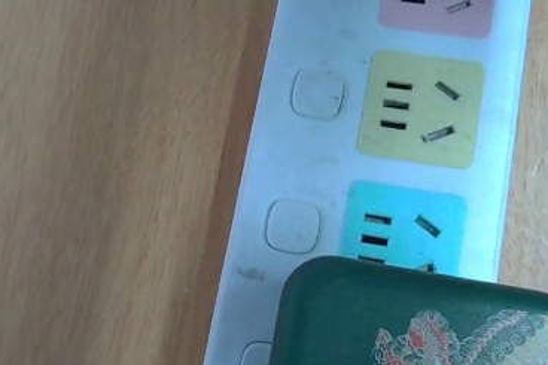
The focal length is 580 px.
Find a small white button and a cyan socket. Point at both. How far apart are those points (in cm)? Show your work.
Small white button: at (317, 93), depth: about 17.8 cm
Cyan socket: at (402, 227), depth: about 16.7 cm
Difference in the image plane: about 4.7 cm
Depth difference = 17.8 - 16.7 = 1.1 cm
Total distance = sqrt(difference in the image plane^2 + depth difference^2) = sqrt(4.7^2 + 1.1^2) = 4.8 cm
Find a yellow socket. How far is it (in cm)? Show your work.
Location: (420, 108)
Edge pixels: (365, 100), (478, 117)
Size in the image = sqrt((478 - 365)^2 + (117 - 100)^2) = 114 px
True size: about 3.4 cm
Distance from the camera = focal length * true size / size in the image = 580 * 3.4 / 114 = 17.3 cm
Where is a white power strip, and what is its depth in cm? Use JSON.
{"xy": [268, 137], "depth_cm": 17.7}
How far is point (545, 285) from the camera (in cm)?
18.9
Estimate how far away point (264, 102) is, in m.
0.18
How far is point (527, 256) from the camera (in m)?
0.19
